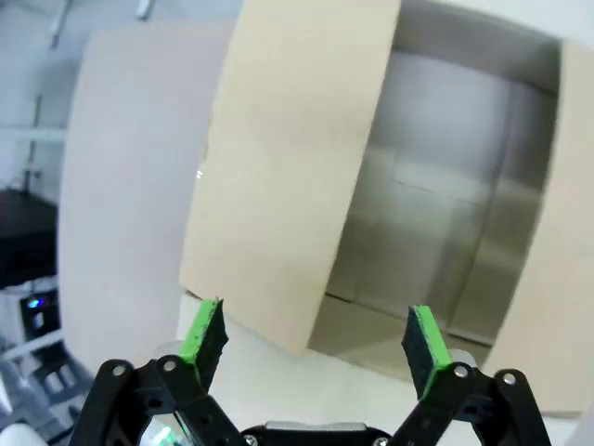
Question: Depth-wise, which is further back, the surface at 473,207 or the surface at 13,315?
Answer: surface at 13,315

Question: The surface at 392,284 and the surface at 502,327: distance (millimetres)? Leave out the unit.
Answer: 145

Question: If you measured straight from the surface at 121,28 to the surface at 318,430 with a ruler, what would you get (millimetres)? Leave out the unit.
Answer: 535

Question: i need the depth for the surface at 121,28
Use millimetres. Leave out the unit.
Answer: 386

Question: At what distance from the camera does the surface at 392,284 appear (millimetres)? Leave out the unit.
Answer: 305

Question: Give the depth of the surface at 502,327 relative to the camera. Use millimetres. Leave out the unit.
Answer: 163

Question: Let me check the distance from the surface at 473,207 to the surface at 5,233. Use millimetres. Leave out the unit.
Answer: 1630

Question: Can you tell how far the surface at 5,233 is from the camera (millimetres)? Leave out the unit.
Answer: 1064

